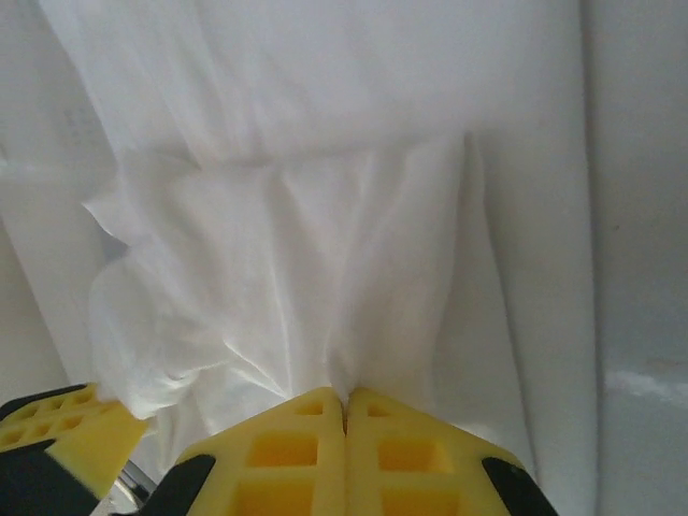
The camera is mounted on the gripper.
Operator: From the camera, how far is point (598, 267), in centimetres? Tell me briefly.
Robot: 9.8 cm or so.
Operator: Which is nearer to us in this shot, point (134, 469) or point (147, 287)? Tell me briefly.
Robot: Point (147, 287), by the look of it.
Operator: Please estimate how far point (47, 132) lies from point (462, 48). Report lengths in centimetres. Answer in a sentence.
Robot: I'd say 33.9 cm.
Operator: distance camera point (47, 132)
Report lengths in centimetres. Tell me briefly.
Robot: Roughly 32.1 cm.
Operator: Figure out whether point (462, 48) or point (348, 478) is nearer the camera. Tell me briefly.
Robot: Point (348, 478), by the look of it.
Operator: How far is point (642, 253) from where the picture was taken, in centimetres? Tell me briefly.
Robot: Roughly 9.2 cm from the viewpoint.
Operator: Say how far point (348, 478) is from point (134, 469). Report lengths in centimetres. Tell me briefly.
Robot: Somewhere around 57.0 cm.
